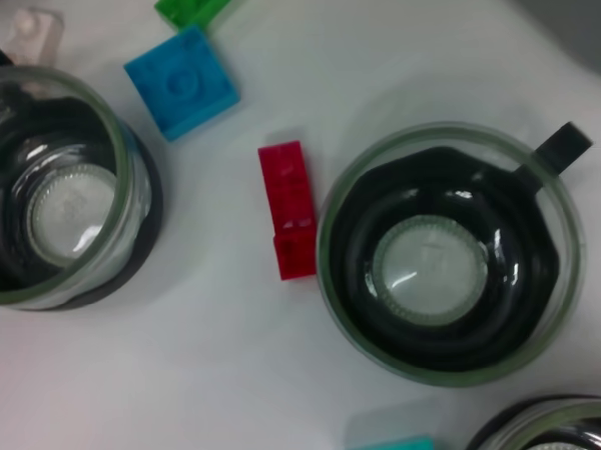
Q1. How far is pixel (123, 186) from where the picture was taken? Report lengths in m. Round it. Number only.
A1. 0.20

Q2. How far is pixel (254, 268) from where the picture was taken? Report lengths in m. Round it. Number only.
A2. 0.23

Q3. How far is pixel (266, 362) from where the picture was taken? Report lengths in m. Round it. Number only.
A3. 0.22

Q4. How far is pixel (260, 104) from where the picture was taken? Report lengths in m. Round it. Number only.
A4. 0.24

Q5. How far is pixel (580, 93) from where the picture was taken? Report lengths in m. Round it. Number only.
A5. 0.23

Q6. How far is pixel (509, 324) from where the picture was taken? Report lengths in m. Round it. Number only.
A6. 0.21

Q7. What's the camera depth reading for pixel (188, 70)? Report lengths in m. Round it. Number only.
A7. 0.24

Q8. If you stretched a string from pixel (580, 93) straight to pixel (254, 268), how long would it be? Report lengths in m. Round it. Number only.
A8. 0.14

